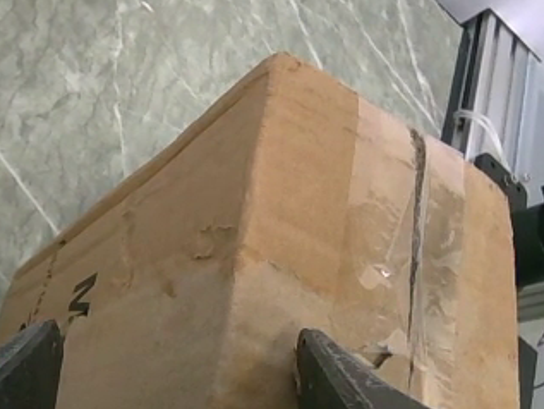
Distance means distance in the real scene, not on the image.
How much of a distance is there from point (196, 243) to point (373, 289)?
0.04 metres

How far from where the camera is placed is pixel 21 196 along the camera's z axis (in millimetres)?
350

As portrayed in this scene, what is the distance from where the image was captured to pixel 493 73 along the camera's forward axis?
719 mm

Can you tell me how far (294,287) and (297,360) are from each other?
16 mm

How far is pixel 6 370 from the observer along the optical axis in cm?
10.6

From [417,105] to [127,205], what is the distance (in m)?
0.44

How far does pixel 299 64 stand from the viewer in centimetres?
18.4

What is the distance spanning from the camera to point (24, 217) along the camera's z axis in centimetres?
34.7

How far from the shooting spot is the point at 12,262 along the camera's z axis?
33.5 centimetres

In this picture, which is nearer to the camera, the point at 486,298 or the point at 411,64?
the point at 486,298

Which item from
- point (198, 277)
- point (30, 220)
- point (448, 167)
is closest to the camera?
point (198, 277)

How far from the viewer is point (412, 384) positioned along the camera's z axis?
16.6 centimetres

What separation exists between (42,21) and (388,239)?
296mm

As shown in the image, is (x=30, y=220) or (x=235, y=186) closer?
(x=235, y=186)

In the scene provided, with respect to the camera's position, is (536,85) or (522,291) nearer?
(522,291)

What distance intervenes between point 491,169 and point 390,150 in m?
0.48

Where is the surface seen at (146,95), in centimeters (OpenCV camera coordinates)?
(-8.0, -6.8, 42.6)

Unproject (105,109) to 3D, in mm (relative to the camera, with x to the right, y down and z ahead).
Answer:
(-100, -57, 402)

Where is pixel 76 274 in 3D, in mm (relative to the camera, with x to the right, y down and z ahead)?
(-70, 25, 234)

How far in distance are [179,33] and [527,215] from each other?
0.31m

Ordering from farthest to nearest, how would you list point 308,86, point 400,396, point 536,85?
point 536,85 → point 308,86 → point 400,396

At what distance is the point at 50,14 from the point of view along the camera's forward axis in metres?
0.40

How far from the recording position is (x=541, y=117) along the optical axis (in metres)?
0.75
